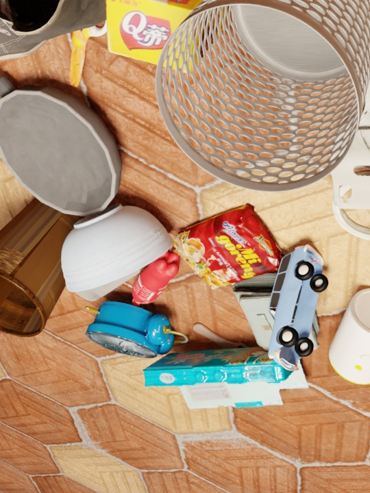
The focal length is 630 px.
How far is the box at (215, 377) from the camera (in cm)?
97.7
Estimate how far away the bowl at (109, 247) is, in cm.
81.6
